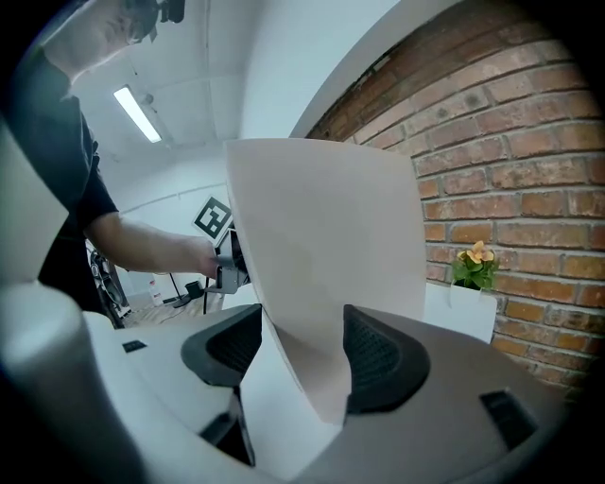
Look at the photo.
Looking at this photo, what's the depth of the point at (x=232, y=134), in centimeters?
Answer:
248.9 centimeters.
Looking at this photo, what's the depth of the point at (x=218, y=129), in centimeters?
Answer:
219.4 centimeters.
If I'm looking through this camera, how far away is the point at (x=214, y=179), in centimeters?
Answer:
261.2 centimeters.
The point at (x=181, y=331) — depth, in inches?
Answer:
1.7 inches.
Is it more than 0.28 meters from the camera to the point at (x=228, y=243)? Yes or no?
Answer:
No.
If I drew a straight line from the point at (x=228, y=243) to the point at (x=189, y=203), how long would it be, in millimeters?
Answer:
3234 millimeters.
